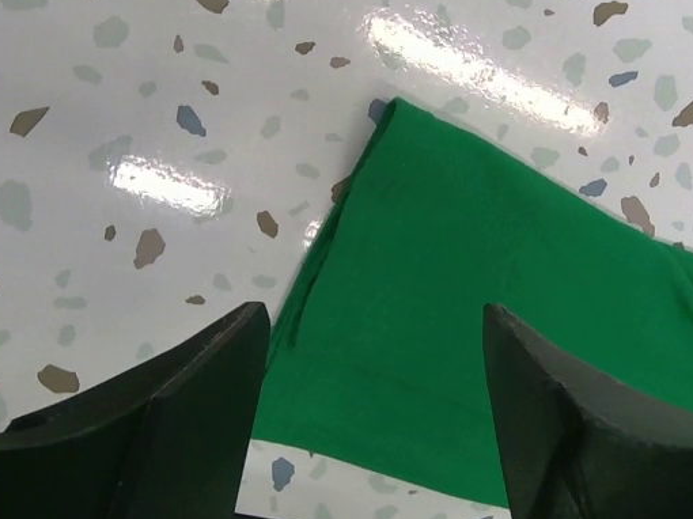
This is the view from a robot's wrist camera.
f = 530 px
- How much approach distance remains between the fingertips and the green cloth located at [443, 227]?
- approximately 9.7 cm
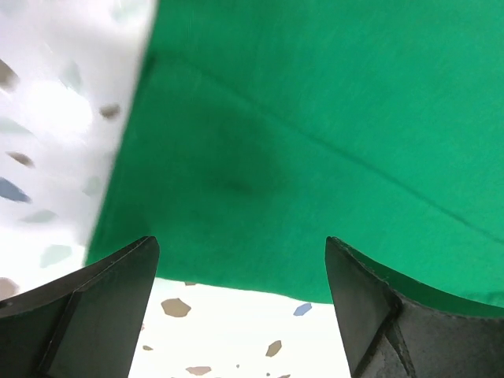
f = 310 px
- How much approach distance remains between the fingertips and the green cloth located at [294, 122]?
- approximately 5.4 cm
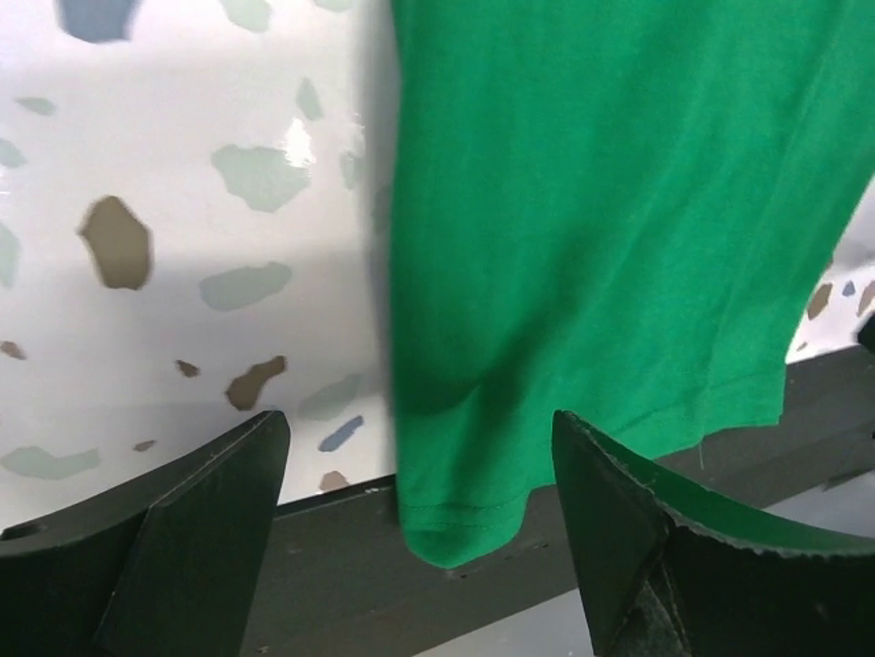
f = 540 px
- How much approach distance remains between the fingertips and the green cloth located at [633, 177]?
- approximately 5.1 cm
